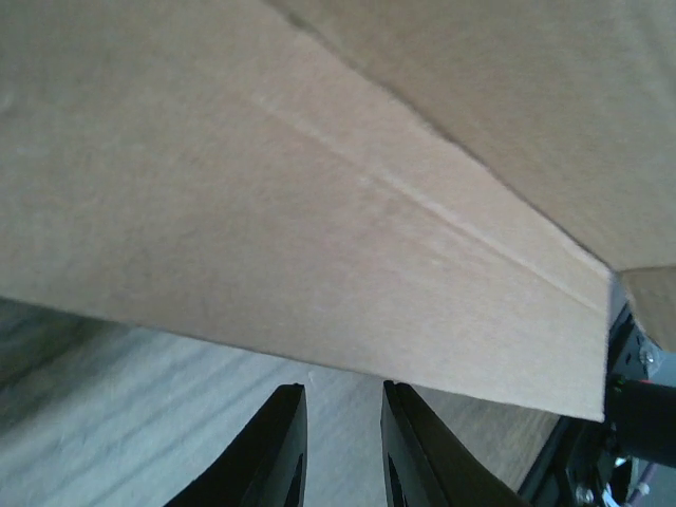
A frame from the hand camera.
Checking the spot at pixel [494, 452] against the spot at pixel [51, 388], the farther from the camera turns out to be the spot at pixel [494, 452].
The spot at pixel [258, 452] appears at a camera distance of 6.1 centimetres.
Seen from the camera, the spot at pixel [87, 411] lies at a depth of 12.1 centimetres.
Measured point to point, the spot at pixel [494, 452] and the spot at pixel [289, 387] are 22.2 centimetres apart.
